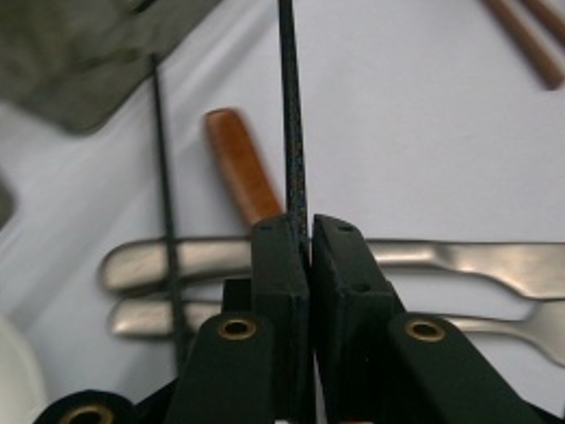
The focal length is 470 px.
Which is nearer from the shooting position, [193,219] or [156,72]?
[193,219]

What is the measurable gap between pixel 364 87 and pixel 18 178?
0.14 m

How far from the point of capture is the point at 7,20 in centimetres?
13.9

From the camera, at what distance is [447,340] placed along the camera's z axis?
0.07m

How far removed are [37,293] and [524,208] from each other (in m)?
0.17

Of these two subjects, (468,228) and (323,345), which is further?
(468,228)

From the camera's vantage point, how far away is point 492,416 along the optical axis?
0.05 metres

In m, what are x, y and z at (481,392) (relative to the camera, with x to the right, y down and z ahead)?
(0.025, 0.022, 0.059)

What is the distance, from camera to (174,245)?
15.1 centimetres

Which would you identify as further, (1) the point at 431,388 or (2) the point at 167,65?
(2) the point at 167,65

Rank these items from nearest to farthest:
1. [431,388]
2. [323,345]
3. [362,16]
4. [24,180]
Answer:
[431,388] → [323,345] → [24,180] → [362,16]

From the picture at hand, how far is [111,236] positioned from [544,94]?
19.4cm

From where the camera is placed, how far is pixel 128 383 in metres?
0.13

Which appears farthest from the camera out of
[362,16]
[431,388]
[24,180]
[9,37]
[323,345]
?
[362,16]

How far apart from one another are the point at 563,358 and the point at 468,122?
100 mm

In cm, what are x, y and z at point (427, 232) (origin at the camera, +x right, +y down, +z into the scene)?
(5.1, 0.7, 17.0)

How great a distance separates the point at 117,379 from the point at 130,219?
0.06m

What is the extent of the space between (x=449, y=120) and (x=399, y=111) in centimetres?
2.1

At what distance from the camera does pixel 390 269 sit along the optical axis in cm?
15.8

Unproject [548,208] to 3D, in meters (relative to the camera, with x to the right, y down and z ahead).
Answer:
(0.100, -0.001, 0.181)

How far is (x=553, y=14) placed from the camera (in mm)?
244

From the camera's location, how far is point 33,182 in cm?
16.6

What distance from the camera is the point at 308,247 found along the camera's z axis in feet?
0.34
